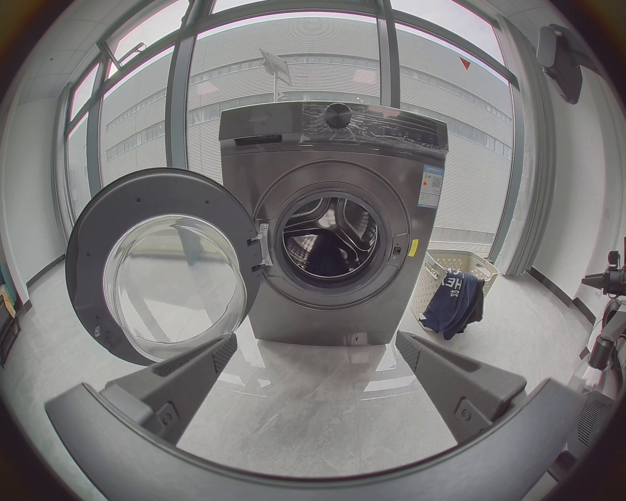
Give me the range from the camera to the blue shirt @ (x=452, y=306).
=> From the lens, the blue shirt @ (x=452, y=306) is about 538 millimetres away.
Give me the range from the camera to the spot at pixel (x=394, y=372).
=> From the lens, the spot at pixel (x=394, y=372) is about 544 millimetres away.
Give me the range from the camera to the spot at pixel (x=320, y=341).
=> From the lens, the spot at pixel (x=320, y=341) is about 646 millimetres away.
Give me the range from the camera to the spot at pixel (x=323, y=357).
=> From the lens, the spot at pixel (x=323, y=357) is about 625 millimetres away.
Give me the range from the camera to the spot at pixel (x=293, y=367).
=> From the lens, the spot at pixel (x=293, y=367) is about 578 millimetres away.
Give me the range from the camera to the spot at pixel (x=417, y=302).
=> From the lens, the spot at pixel (x=417, y=302) is about 784 millimetres away.
